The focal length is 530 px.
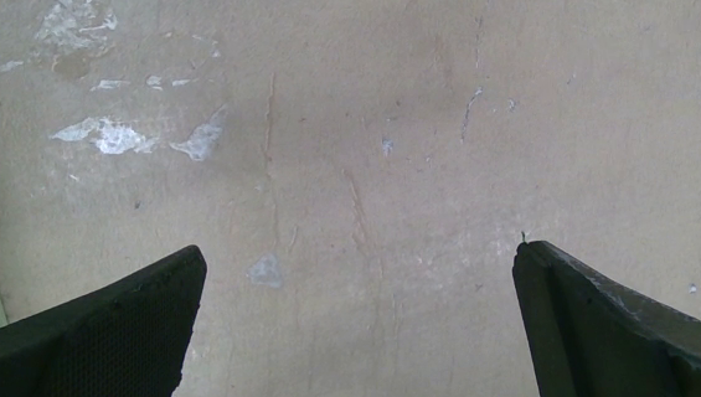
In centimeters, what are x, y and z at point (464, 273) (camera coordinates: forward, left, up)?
(28.4, -6.2, -4.0)

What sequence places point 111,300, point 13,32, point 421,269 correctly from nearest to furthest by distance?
point 111,300 < point 13,32 < point 421,269

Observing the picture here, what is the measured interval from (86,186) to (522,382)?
248mm

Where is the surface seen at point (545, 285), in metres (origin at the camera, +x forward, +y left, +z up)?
(0.127, -0.047, -0.021)

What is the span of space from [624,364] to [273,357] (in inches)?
8.42

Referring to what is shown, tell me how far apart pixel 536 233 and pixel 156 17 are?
8.60 inches

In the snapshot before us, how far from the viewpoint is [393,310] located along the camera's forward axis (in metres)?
0.282

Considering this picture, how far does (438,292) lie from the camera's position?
28.4 centimetres

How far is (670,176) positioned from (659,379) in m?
0.266

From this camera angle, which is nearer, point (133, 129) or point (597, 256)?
point (133, 129)

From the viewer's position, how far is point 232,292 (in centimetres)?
26.6

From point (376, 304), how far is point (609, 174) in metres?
0.149

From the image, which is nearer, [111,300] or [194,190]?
[111,300]

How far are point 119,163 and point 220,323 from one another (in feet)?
0.291

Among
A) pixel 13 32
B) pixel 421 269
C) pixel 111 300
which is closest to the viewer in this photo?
pixel 111 300

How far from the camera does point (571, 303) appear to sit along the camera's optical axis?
109mm

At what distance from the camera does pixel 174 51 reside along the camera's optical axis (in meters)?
0.243

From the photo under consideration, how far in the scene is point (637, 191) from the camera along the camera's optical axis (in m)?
0.293

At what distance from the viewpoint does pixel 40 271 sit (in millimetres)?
251

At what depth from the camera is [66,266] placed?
9.93 inches

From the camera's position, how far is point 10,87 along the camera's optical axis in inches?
9.27

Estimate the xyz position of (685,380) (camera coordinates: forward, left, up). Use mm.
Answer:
(68, -44, -24)
